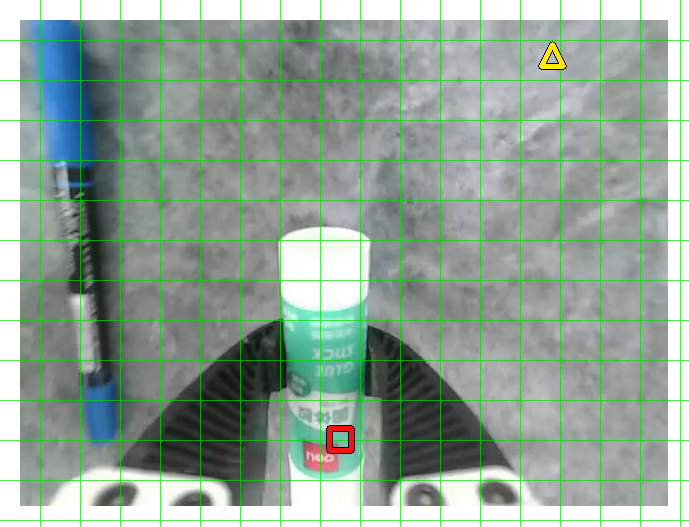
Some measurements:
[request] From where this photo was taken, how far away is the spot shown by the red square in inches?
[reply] 4.8 in.
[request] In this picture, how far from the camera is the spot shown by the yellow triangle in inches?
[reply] 5.3 in.
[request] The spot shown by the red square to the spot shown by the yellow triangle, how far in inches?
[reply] 4.9 in.
